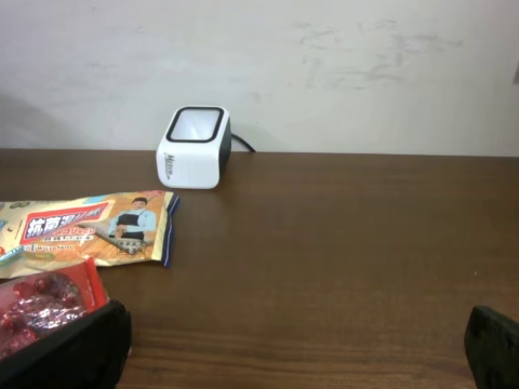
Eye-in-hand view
Suppose a cable pulls the red snack packet at (8,314) and the white barcode scanner toward the lens at the same speed. Does the white barcode scanner arrive first?
[1] yes
[2] no
2
Does the red snack packet at (8,314) sit sideways between the white barcode scanner and the image's right edge?
[1] yes
[2] no
2
Which one, the red snack packet at (8,314) or the white barcode scanner, is not the rightmost of the two?
[1] the white barcode scanner
[2] the red snack packet
2
If this photo were rotated 180 degrees, which would then sit nearer the bottom edge, the white barcode scanner or the red snack packet at (8,314)?
[1] the white barcode scanner
[2] the red snack packet
1
